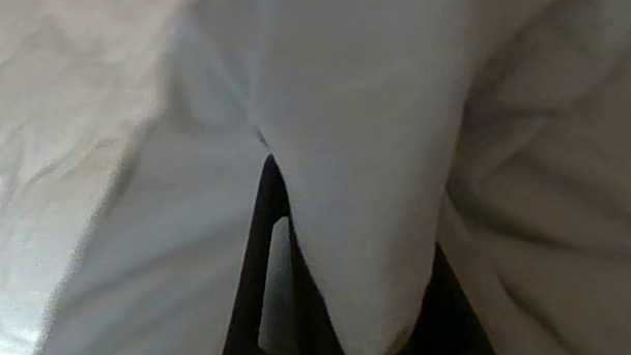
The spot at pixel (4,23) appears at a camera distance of 30.3 inches.
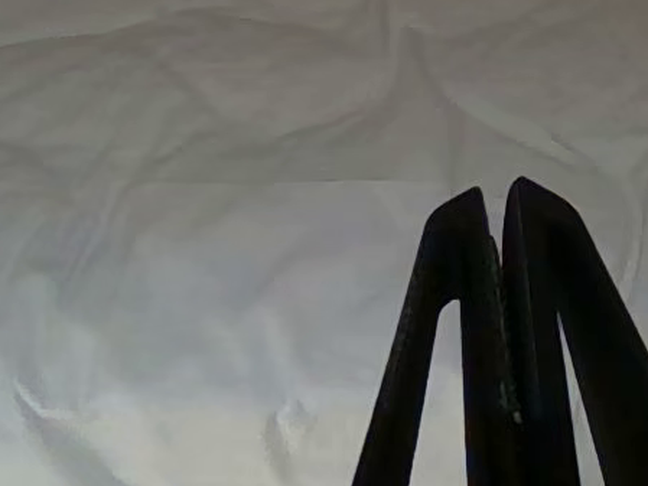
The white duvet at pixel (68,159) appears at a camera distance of 22.0 inches.
